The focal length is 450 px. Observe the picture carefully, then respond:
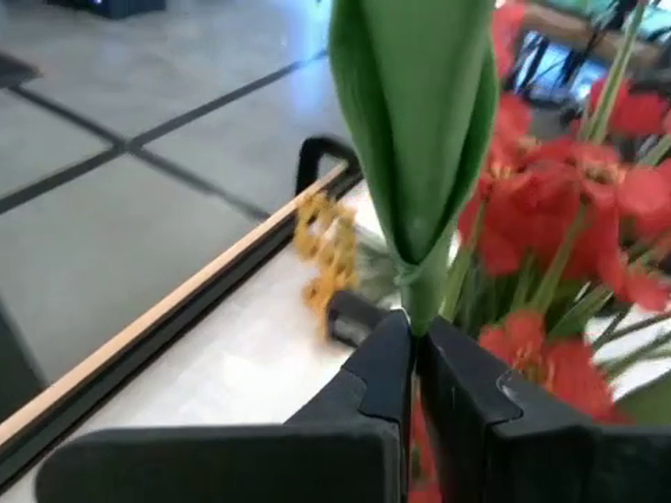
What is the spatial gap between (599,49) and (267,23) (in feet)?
8.05

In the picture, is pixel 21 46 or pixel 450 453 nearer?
pixel 450 453

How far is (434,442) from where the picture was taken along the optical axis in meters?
0.09

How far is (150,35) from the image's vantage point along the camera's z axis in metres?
2.83

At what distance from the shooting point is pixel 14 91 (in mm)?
2165

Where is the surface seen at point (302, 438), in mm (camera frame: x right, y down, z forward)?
(-3, 15, 35)

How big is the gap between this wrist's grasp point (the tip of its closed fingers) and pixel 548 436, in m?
0.07

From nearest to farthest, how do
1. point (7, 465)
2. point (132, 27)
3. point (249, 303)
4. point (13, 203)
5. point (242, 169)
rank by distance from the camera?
point (7, 465) < point (249, 303) < point (13, 203) < point (242, 169) < point (132, 27)

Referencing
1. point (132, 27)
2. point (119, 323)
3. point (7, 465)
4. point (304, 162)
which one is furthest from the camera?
point (132, 27)

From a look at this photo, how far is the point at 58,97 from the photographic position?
2194 millimetres

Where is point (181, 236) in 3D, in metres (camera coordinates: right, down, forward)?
(-0.550, -0.052, 1.672)

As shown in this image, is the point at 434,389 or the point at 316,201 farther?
the point at 316,201

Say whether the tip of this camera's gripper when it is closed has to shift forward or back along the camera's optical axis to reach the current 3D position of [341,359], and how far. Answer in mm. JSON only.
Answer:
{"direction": "forward", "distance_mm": 323}

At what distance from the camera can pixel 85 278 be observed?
148.2cm

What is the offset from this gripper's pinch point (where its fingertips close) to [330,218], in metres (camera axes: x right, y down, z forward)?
(-0.023, -0.055, 0.373)

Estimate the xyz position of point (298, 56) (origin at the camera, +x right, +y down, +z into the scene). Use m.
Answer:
(-0.234, -1.258, 2.957)

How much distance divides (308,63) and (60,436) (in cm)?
288.5

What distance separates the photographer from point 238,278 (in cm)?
47.6

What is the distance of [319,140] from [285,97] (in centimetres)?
204.8

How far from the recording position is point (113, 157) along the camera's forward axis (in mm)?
1940

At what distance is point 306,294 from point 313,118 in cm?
208.9

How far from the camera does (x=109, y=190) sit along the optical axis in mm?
1789

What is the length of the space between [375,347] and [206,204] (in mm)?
1810

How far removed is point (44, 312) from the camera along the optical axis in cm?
137.5

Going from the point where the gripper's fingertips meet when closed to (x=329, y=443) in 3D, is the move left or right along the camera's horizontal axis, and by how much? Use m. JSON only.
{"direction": "left", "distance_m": 0.019}

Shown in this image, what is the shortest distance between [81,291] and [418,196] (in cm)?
158.2

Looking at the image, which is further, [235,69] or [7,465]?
[235,69]
